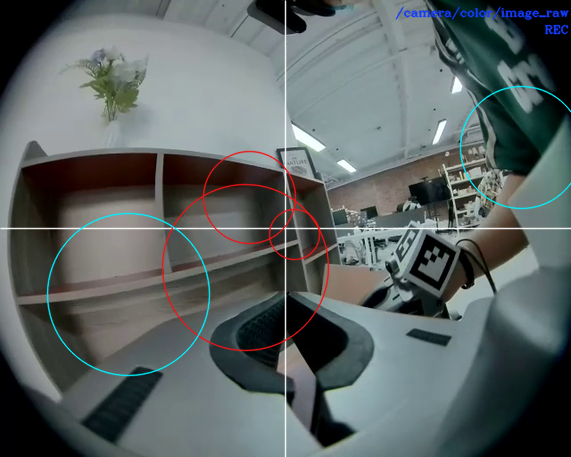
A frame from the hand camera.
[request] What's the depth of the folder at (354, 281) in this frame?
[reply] around 36.4 centimetres
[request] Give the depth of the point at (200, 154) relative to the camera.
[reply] around 23.0 centimetres
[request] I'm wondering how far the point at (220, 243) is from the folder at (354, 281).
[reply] around 40.7 centimetres
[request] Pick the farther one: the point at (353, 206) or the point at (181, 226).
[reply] the point at (353, 206)
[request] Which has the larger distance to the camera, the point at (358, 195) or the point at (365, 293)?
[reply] the point at (358, 195)
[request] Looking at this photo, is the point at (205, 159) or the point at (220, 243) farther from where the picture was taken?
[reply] the point at (220, 243)
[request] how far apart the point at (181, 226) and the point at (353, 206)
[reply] around 566.1 centimetres
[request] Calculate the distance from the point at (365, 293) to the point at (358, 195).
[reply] around 546.3 centimetres
